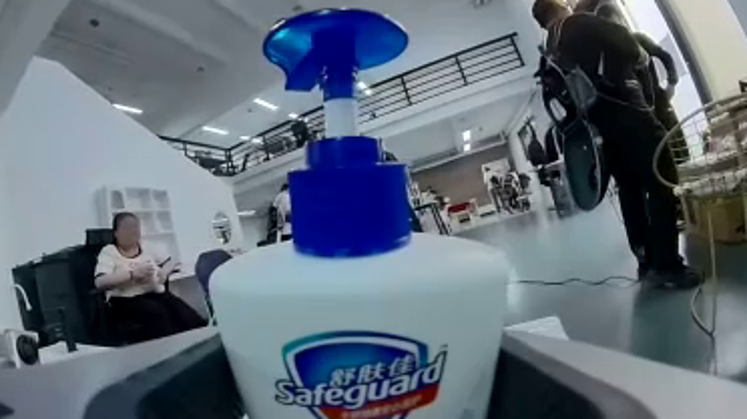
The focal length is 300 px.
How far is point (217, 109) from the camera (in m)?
7.70
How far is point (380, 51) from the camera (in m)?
0.08
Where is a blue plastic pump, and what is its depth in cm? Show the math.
Pixel: (348, 195)
Edges: (334, 8), (339, 255)
Size in pixels = sqrt((339 - 334)^2 + (255 - 8)^2) = 247 px
Actual size: about 6.4 cm
Distance = focal length * actual size / size in pixels = 300 * 6.4 / 247 = 7.8 cm
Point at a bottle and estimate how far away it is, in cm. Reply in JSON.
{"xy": [360, 329], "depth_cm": 6.7}
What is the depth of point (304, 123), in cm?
703.0
